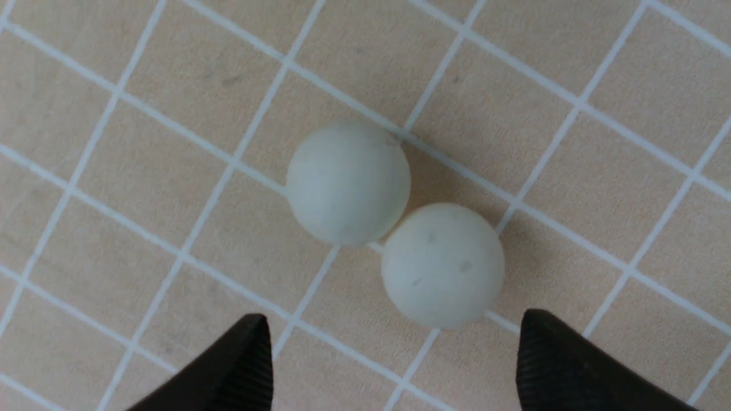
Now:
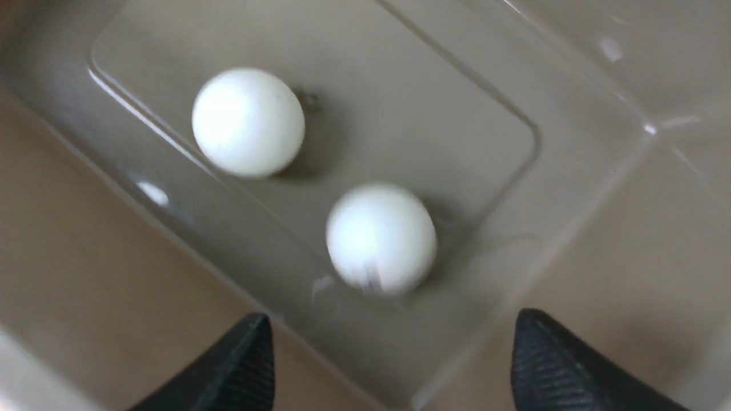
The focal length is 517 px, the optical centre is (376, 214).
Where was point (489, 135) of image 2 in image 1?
out of view
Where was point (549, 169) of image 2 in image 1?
out of view
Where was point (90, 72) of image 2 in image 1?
out of view
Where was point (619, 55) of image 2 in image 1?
out of view
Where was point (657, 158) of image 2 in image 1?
out of view
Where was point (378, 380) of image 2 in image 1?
out of view
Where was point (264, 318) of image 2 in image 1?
on the gripper
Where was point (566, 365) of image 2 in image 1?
on the gripper
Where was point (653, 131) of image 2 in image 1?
out of view
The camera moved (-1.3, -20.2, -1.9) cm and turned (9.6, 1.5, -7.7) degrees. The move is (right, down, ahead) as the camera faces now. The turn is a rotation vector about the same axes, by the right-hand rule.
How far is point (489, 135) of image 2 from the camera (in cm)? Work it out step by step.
Match in image 1: out of view, so can't triangulate
Estimated depth ≈ 21.1 cm
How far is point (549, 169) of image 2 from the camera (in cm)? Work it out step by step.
Match in image 1: out of view, so can't triangulate
Estimated depth ≈ 21.0 cm
